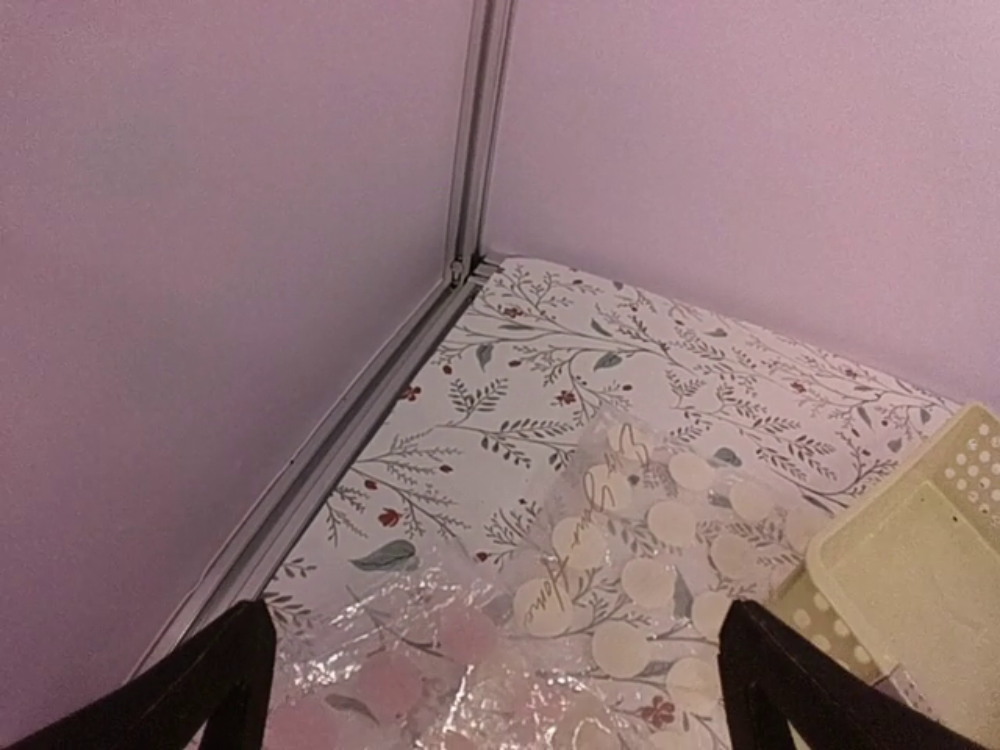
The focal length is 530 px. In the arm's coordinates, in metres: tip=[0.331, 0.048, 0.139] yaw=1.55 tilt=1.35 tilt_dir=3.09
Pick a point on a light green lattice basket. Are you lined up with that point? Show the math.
Light green lattice basket: at (922, 547)
Spot straight below the gripper: below the picture
Gap right in the picture ~ 0.325 m
Gap up in the picture ~ 0.099 m
Picture right, in the arm's axes = (cos(yaw), sin(yaw)) = (cos(1.55), sin(1.55)) = (0.021, 1.000)
Picture up, in the arm's axes = (-sin(yaw), cos(yaw)) = (-1.000, 0.021)
Move = gap right * picture right + gap up * picture up = 0.325 * (0.021, 1.000) + 0.099 * (-1.000, 0.021) = (-0.092, 0.327) m
New position = tip + move = (0.331, 0.048) + (-0.092, 0.327) = (0.239, 0.375) m
Length of the move = sqrt((-0.092)**2 + 0.327**2) = 0.340 m
Lined up (within 0.02 m)? 0.340 >= 0.02, so no
